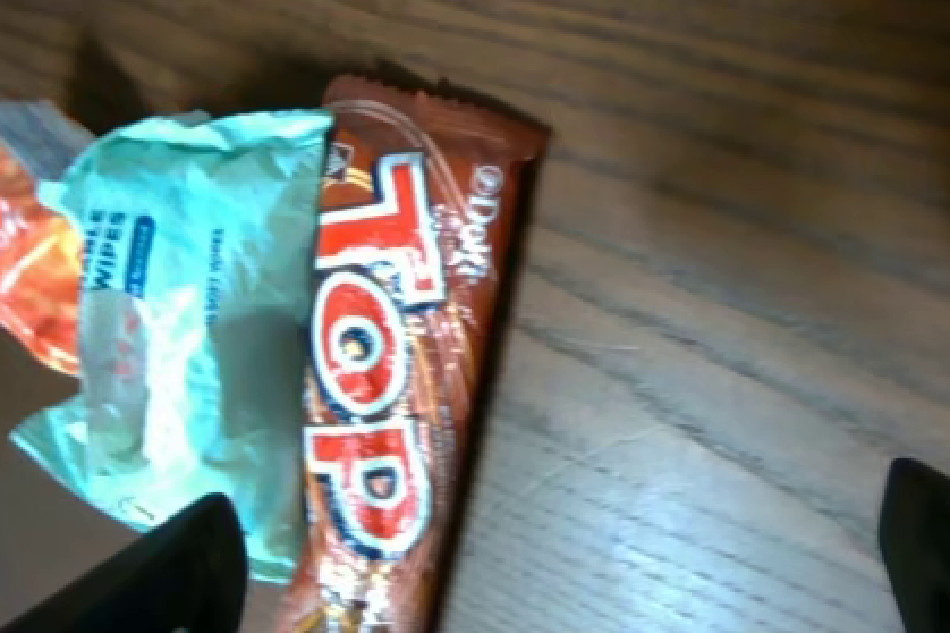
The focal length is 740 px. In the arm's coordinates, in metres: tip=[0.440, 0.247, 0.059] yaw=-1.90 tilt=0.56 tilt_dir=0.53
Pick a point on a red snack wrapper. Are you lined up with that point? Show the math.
Red snack wrapper: pixel (427, 153)
Going straight down, the gripper lands at: (677, 417)
Error right in the image ~ -0.049 m
Error up in the image ~ 0.055 m
Image right, in the arm's axes = (cos(yaw), sin(yaw)) = (cos(-1.90), sin(-1.90)) = (-0.323, -0.946)
Image up, in the arm's axes = (-sin(yaw), cos(yaw)) = (0.946, -0.323)
Move = error right * image right + error up * image up = -0.049 * (-0.323, -0.946) + 0.055 * (0.946, -0.323) = (0.068, 0.029) m
Goal = tip + move = (0.440, 0.247) + (0.068, 0.029) = (0.508, 0.276) m
Distance to move = sqrt(0.068**2 + 0.029**2) = 0.074 m
Lined up (within 0.02 m)? 0.074 >= 0.02, so no
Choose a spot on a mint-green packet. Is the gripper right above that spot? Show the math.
Mint-green packet: pixel (187, 196)
Going straight down, the gripper lands at: (677, 417)
Error right in the image ~ -0.099 m
Error up in the image ~ 0.046 m
Image right, in the arm's axes = (cos(yaw), sin(yaw)) = (cos(-1.90), sin(-1.90)) = (-0.323, -0.946)
Image up, in the arm's axes = (-sin(yaw), cos(yaw)) = (0.946, -0.323)
Move = error right * image right + error up * image up = -0.099 * (-0.323, -0.946) + 0.046 * (0.946, -0.323) = (0.075, 0.079) m
Goal = tip + move = (0.440, 0.247) + (0.075, 0.079) = (0.515, 0.326) m
Distance to move = sqrt(0.075**2 + 0.079**2) = 0.109 m
Lined up (within 0.02 m)? 0.109 >= 0.02, so no
